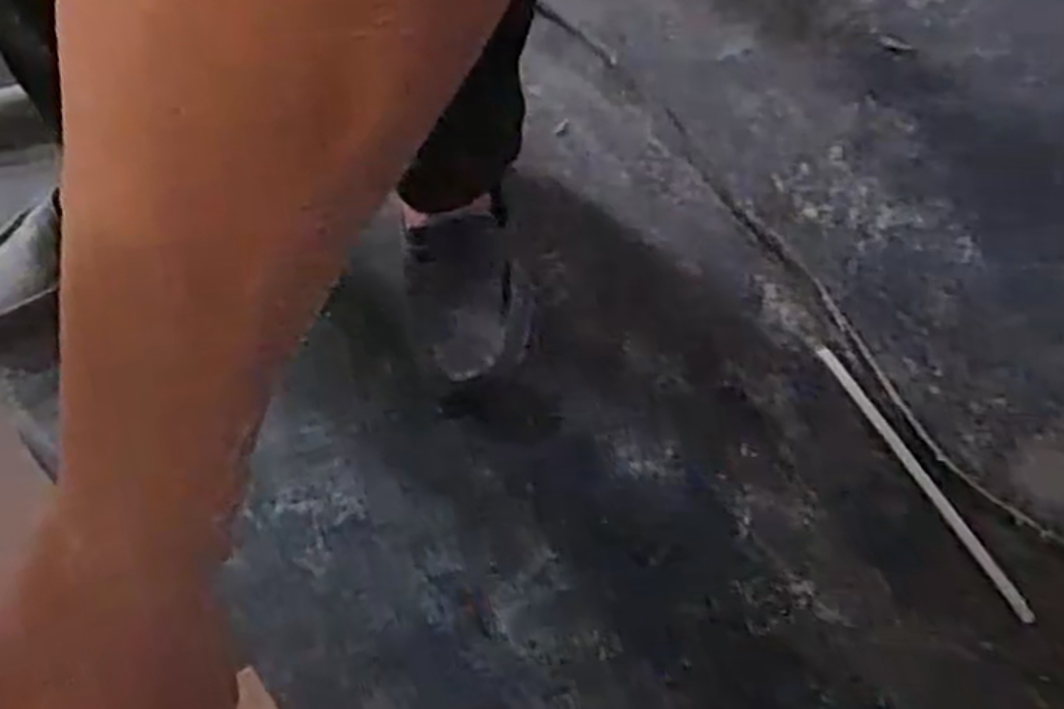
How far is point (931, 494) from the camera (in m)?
0.794
